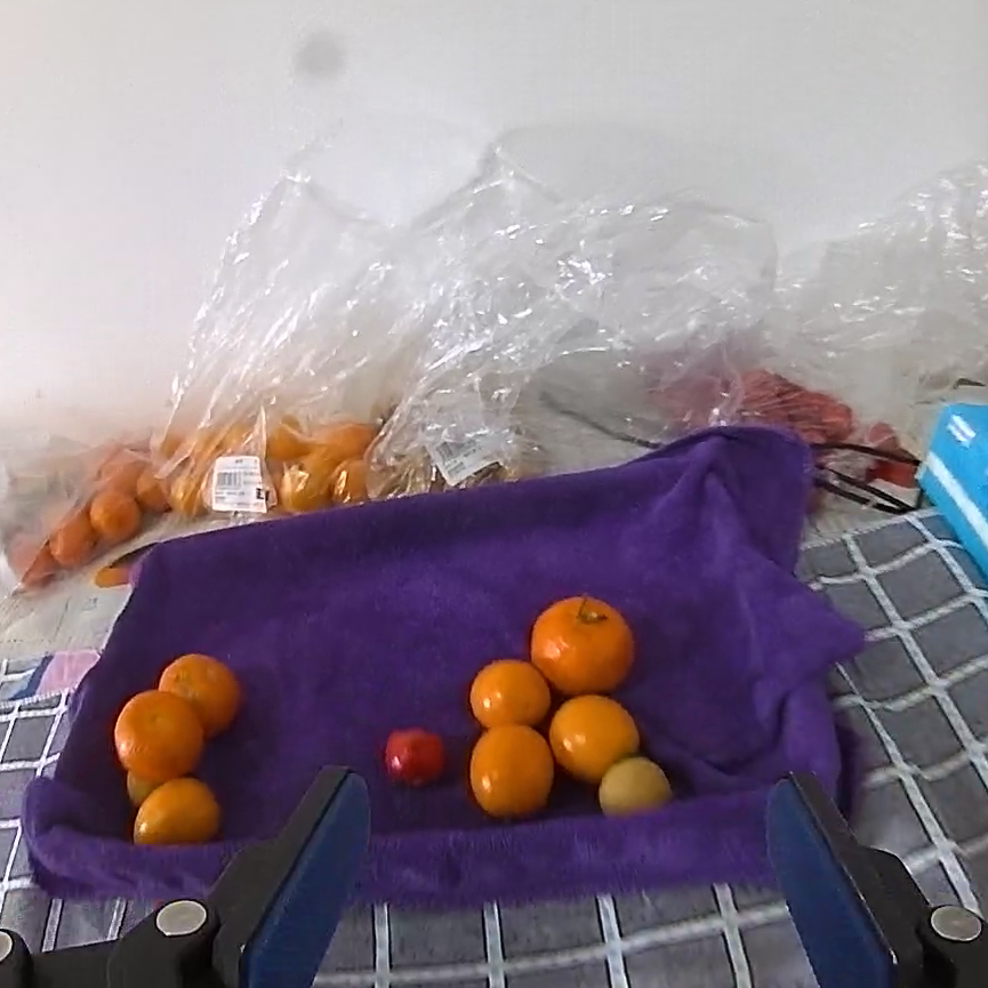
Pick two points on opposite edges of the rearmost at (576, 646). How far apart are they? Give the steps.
Physical size: about 4.4 cm
Edge pixels: (529, 651), (634, 641)
Apparent size = sqrt((634 - 529)^2 + (651 - 641)^2) = 105 px
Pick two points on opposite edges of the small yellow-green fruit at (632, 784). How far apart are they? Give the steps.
Physical size: about 2.5 cm
Edge pixels: (597, 791), (666, 778)
Apparent size = sqrt((666 - 597)^2 + (791 - 778)^2) = 70 px
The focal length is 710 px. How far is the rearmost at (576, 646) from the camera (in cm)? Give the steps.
Depth = focal length * physical size / apparent size = 710 * 4.4 / 105 = 29.8 cm
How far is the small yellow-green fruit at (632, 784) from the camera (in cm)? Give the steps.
Depth = focal length * physical size / apparent size = 710 * 2.5 / 70 = 25.4 cm
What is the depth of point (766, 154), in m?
0.403
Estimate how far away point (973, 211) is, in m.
0.349
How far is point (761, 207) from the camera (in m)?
0.426
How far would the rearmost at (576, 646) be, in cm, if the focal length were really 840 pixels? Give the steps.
Depth = focal length * physical size / apparent size = 840 * 4.4 / 105 = 35.2 cm
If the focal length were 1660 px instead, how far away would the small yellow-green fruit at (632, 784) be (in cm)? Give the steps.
Depth = focal length * physical size / apparent size = 1660 * 2.5 / 70 = 59.3 cm
